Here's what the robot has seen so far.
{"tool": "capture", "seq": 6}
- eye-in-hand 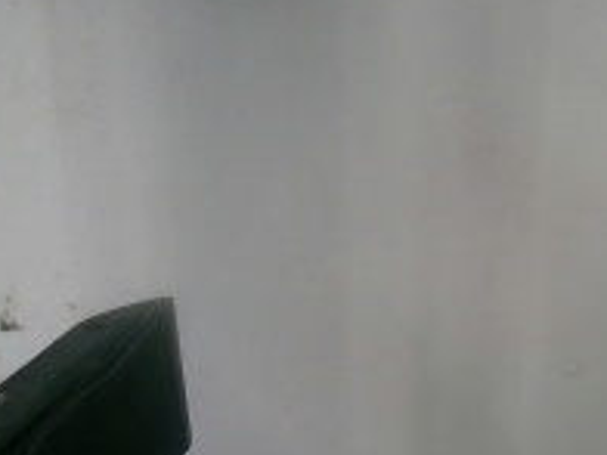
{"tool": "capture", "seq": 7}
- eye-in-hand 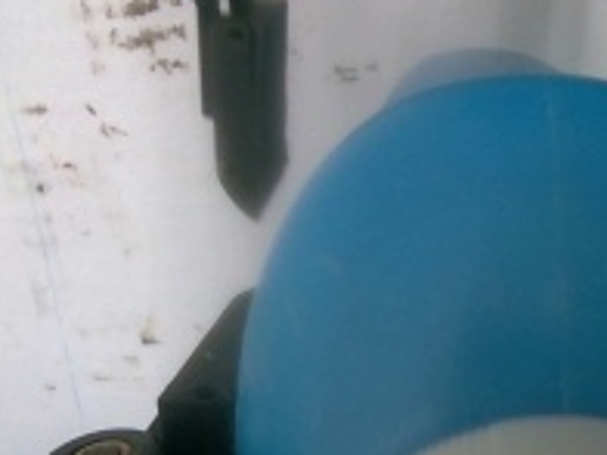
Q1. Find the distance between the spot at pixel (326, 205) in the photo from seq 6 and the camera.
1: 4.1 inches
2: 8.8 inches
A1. 2

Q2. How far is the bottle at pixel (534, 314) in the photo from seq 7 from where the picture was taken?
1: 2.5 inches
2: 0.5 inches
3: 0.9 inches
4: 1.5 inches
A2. 1

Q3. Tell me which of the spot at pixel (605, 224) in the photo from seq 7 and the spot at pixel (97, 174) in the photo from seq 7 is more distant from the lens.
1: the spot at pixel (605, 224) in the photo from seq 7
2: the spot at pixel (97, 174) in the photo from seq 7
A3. 2

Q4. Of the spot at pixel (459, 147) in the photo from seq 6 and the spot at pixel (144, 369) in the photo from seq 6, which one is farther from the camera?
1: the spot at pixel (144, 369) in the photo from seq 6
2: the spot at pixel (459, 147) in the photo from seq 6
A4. 2

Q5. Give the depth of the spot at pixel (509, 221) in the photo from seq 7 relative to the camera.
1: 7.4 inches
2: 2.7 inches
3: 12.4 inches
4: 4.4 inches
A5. 2

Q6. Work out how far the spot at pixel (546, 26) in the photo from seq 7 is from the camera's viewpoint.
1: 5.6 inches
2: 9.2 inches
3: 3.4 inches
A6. 2

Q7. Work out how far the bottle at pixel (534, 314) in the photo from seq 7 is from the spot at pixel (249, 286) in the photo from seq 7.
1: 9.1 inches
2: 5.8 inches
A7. 1

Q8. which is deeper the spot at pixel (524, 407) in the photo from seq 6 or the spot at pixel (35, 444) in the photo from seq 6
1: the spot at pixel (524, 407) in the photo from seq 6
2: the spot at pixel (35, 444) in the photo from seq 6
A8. 1

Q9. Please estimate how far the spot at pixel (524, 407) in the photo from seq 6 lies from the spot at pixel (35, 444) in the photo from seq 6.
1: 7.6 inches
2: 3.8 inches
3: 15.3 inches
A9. 1

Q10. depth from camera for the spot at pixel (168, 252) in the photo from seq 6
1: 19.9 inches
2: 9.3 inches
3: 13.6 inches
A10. 2

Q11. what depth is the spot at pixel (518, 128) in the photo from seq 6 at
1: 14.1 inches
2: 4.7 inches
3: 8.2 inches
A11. 3

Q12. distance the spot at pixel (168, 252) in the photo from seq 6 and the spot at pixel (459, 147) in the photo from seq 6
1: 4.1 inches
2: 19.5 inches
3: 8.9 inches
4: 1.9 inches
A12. 1

